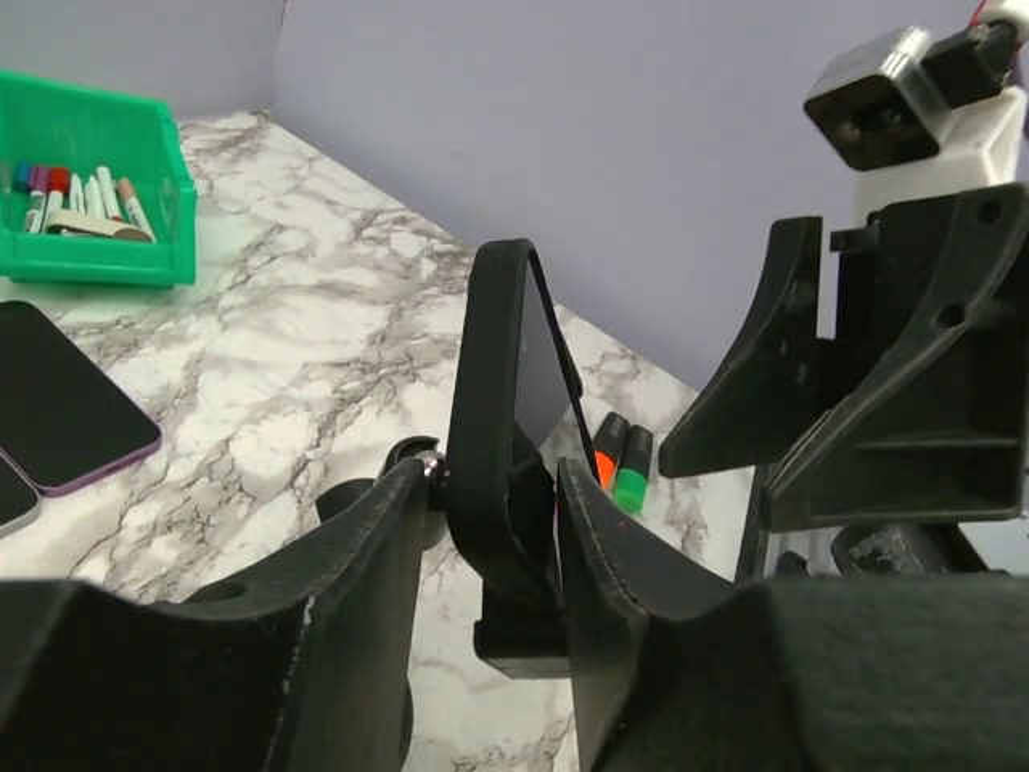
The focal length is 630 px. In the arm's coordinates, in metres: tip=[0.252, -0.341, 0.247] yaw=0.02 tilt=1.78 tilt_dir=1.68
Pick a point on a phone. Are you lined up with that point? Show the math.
Phone: at (73, 427)
Spot straight below the gripper: (491, 473)
Error right in the image ≈ -0.184 m
Error up in the image ≈ 0.167 m
Image right, in the arm's axes = (cos(yaw), sin(yaw)) = (cos(0.02), sin(0.02)) = (1.000, 0.020)
Image up, in the arm's axes = (-sin(yaw), cos(yaw)) = (-0.020, 1.000)
Move = error right × image right + error up × image up = -0.184 × (1.000, 0.020) + 0.167 × (-0.020, 1.000) = (-0.187, 0.163) m
Goal = tip + move = (0.252, -0.341) + (-0.187, 0.163) = (0.065, -0.178) m
Distance to move = √((-0.187)² + 0.163²) = 0.248 m
Lined up (within 0.02 m)? 0.248 ≥ 0.02, so no
